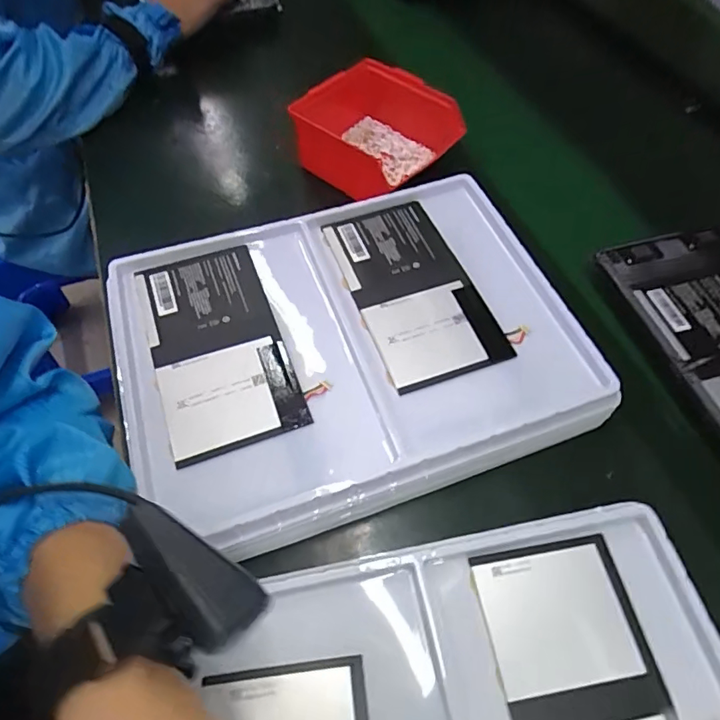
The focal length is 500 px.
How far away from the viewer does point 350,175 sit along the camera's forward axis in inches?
19.04

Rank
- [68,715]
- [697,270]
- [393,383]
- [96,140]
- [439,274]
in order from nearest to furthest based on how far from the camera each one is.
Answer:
[68,715] → [393,383] → [439,274] → [697,270] → [96,140]

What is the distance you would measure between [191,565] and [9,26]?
0.566m

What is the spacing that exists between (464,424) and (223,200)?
17.84 inches

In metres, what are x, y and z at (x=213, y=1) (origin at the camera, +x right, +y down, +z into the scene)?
(-0.182, -0.446, 0.625)

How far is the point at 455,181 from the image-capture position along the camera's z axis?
45.0 cm

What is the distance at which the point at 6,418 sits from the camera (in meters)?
0.288

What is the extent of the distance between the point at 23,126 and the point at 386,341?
448 mm

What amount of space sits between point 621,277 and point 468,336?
6.91 inches

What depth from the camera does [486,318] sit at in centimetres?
38.2

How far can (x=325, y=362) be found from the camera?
0.359 meters

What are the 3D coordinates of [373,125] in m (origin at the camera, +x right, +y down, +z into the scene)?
(0.015, -0.263, 0.564)

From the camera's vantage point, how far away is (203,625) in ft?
0.658

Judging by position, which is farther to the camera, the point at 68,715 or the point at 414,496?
the point at 414,496

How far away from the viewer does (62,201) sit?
713 millimetres

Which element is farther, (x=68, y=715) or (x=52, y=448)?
(x=52, y=448)

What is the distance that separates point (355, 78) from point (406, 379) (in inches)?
13.86

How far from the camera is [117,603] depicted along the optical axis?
0.207 m

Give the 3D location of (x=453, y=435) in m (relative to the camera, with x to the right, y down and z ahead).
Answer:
(0.060, 0.049, 0.324)

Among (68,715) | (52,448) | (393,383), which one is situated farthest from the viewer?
(393,383)

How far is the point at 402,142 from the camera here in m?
0.547

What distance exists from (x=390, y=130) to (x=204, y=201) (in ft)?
0.832

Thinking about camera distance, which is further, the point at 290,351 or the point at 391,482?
the point at 290,351
